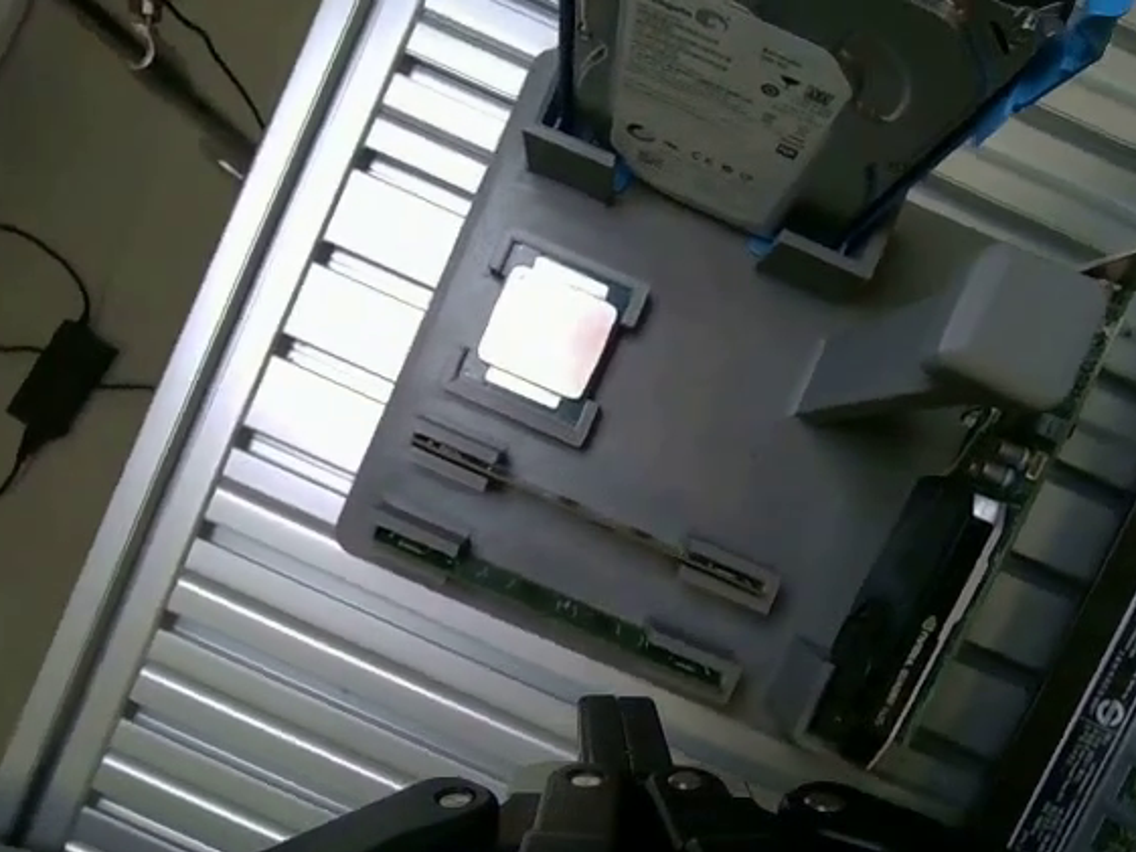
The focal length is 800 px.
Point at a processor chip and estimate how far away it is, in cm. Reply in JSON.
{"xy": [547, 332], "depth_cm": 28.9}
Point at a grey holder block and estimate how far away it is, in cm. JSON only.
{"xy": [962, 345], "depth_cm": 16.5}
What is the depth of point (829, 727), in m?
0.25
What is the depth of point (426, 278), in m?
0.31
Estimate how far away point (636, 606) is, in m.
0.31
